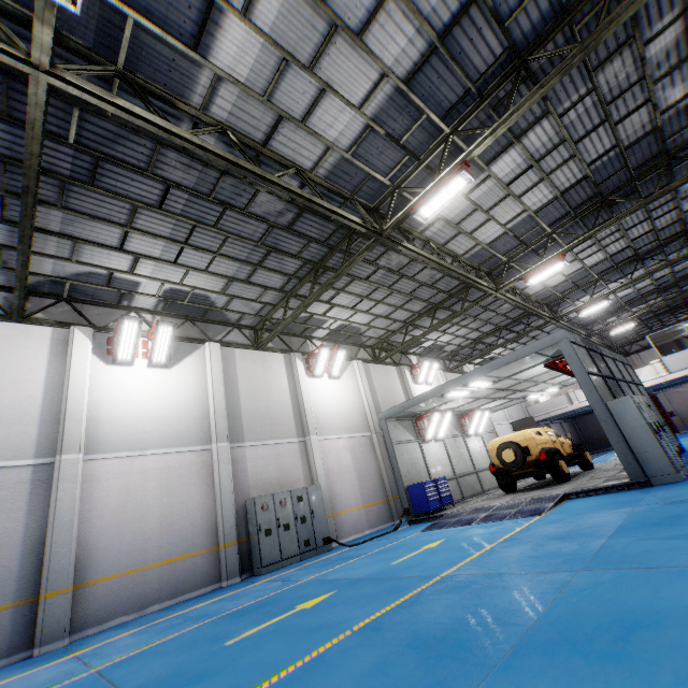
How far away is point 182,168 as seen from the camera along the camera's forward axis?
8062mm

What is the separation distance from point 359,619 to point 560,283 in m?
19.3

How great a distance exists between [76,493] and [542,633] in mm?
10386

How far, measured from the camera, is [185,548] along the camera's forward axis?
991 centimetres

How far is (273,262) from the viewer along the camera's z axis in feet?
38.6

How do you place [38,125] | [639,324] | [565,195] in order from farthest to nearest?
[639,324], [565,195], [38,125]

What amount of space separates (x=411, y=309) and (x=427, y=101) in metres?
10.1

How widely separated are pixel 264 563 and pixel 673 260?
72.6ft

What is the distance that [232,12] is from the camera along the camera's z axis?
579 cm

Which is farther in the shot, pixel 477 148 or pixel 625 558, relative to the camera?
pixel 477 148

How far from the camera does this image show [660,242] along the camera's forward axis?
16781mm

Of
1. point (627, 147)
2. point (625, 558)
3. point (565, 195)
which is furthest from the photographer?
point (565, 195)

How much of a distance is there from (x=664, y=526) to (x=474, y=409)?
13.4 meters

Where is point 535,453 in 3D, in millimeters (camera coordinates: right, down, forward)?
(7116, 4047, 12758)

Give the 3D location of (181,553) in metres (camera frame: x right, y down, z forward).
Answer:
(-4.64, 5.95, 9.80)

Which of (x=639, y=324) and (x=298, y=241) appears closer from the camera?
(x=298, y=241)

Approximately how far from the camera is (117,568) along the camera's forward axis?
880 cm

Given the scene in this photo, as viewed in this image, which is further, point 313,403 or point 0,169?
point 313,403

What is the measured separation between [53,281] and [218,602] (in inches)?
394

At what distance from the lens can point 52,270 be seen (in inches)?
389

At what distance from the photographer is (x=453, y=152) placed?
939 centimetres

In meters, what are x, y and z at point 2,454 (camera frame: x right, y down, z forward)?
(-8.33, 2.69, 8.39)

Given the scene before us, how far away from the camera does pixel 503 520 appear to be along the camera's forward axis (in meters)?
9.10
